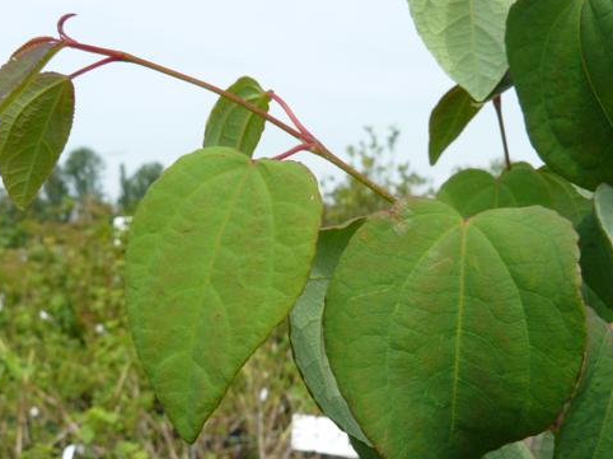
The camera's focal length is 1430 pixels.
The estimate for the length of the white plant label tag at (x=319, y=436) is 0.4 feet.
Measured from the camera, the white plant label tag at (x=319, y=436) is 8.2 feet away.
